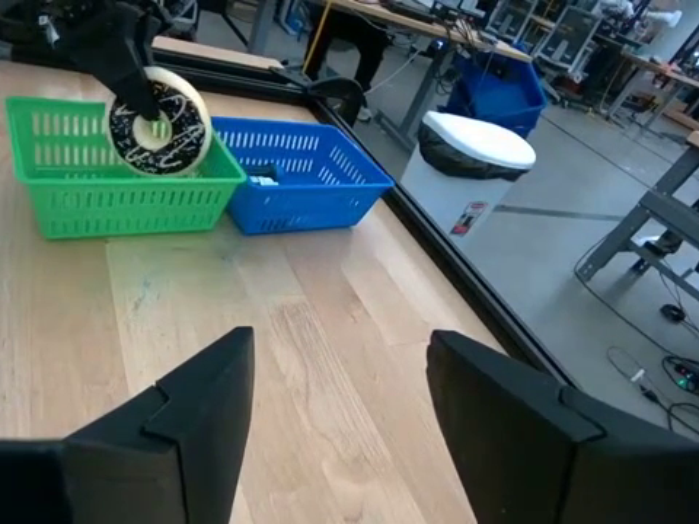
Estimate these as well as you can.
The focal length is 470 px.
In the camera's view, would moving the gripper a little to the right bring it sideways nearer to the donut at (158, 125)? Format: JSON
Answer:
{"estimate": "no"}
To set a cup down right next to the donut at (158, 125), which side of the image should it go on, right or left? Format: JSON
Answer:
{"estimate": "left"}
